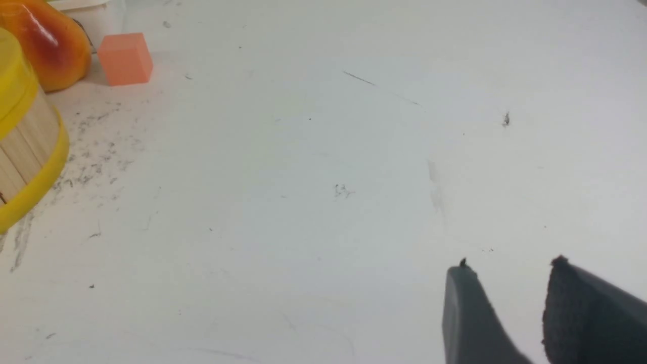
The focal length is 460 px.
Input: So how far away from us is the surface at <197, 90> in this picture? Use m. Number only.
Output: 0.436
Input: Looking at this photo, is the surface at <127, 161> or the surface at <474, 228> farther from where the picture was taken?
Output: surface at <127, 161>
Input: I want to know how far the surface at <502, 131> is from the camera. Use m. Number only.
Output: 0.371
